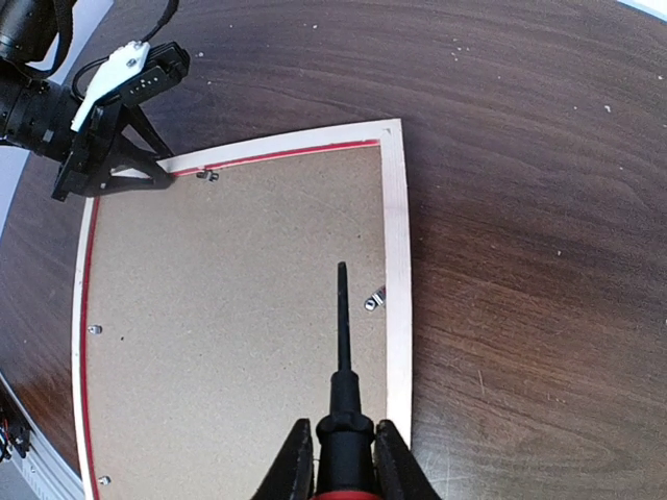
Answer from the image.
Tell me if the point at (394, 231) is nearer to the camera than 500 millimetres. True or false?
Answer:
true
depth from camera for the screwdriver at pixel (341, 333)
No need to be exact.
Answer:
about 116 millimetres
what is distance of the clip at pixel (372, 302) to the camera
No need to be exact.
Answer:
about 230 millimetres
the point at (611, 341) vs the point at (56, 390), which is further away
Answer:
the point at (56, 390)
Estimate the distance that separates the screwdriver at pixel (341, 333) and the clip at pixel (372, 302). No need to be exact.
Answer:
about 116 millimetres
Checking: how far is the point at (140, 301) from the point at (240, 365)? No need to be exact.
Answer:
about 117 millimetres
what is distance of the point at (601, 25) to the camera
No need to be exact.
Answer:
about 228 millimetres
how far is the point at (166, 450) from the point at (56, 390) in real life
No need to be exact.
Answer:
about 208 millimetres
